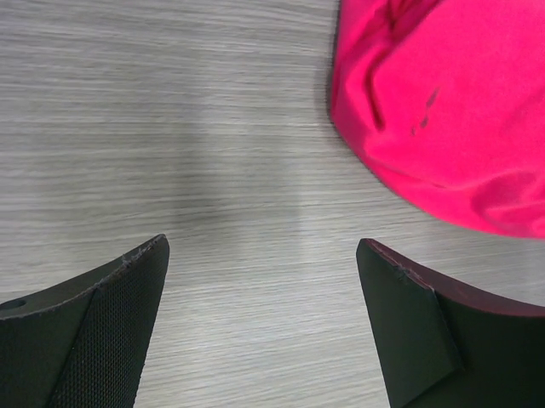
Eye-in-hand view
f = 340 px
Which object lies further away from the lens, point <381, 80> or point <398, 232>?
point <398, 232>
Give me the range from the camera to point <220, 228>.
21.4 cm
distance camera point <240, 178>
21.5 cm
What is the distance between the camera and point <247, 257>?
22.0 cm
